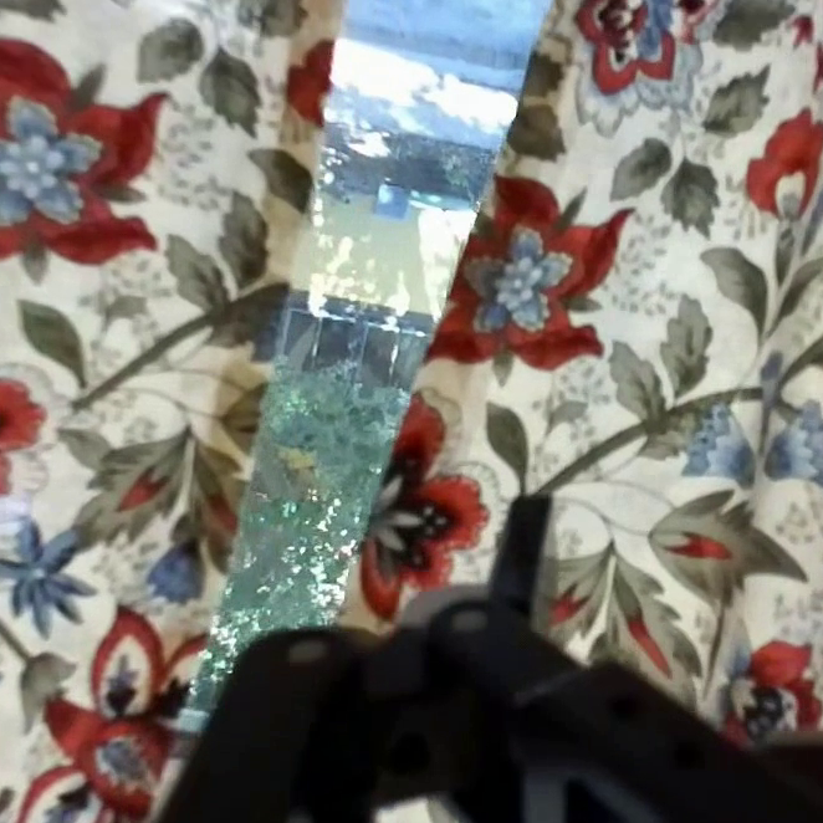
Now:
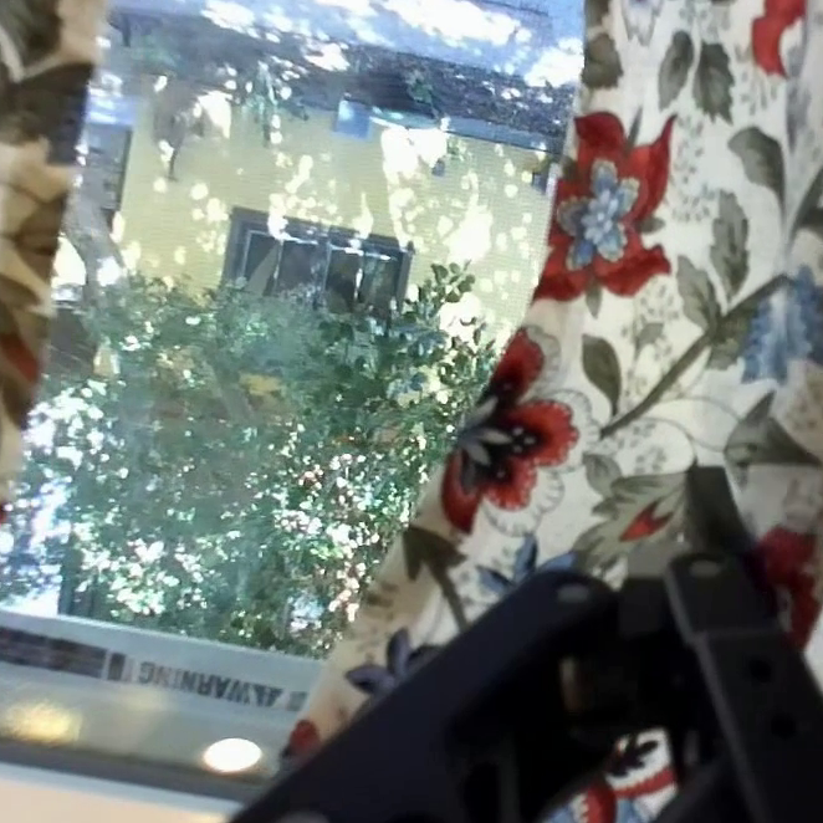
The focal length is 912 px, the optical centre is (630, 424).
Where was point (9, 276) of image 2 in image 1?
[217, 449]
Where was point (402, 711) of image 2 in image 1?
on the gripper
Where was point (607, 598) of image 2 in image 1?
on the gripper
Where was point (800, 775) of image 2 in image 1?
on the gripper
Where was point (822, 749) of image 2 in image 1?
on the gripper
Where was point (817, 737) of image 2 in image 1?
on the gripper
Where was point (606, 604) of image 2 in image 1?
on the gripper
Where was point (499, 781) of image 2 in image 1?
on the gripper
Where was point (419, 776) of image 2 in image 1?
on the gripper
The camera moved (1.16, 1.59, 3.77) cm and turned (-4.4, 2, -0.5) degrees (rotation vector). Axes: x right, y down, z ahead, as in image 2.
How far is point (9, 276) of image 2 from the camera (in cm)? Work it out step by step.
In image 1: (217, 449)
Lens distortion: small
Without the rotation = (217, 449) rotated by (4.4, -2, 0.5) degrees = (178, 375)
Disparity in x = 178 − 9 = 169 px
Pixels from centre = 178 − 630 = -452 px
Depth = (focal length × move right − pixels from centre × move ahead) ÷ disparity = (912 × 1.16 − (-452) × 3.77) ÷ 169 = (1057.92 − (-1704.04)) ÷ 169 = 2761.96 ÷ 169 = 16.3 cm
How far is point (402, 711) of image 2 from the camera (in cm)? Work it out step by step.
In image 1: it moves with the camera, so can't triangulate
Depth by eye ≈ 9.7 cm
